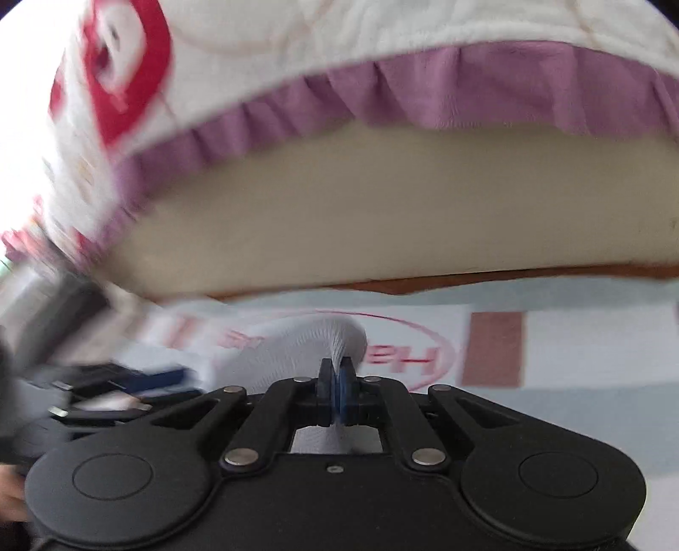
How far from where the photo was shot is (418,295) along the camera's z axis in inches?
10.72

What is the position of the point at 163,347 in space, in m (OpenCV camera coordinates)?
(-0.253, 0.075, 0.427)

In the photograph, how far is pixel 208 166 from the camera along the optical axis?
0.302 meters

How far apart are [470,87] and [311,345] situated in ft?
0.571

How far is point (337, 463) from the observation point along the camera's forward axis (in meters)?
0.058

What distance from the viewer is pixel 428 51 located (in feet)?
0.440

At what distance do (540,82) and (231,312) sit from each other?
1.320 feet

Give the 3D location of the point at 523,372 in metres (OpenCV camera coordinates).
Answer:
(0.124, 0.048, 0.175)

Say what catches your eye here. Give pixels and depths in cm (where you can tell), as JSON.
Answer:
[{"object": "purple frill", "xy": [467, 81], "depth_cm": 13.6}, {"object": "grey garment", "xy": [297, 346]}, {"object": "mat", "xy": [573, 348], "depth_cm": 16.5}]

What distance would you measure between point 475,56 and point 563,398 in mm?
204

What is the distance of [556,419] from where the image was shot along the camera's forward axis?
14.2 cm

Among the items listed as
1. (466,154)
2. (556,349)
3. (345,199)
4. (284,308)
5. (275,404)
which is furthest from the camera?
(284,308)

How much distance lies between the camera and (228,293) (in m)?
0.451

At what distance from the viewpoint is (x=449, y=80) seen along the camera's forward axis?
0.459 feet

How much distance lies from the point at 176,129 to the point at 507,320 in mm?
333

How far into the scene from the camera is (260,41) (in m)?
0.182

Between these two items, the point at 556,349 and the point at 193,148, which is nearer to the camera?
the point at 556,349

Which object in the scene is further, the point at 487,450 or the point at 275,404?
the point at 275,404
